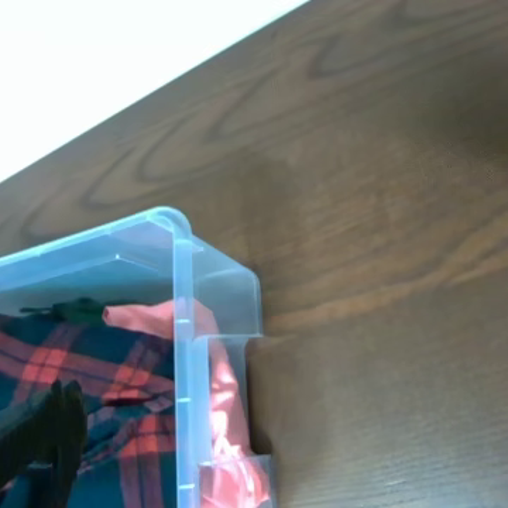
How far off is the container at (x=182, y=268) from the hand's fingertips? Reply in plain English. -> Something like 249 mm.
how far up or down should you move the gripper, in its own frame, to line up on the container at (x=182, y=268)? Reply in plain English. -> You'd move 74 mm down.
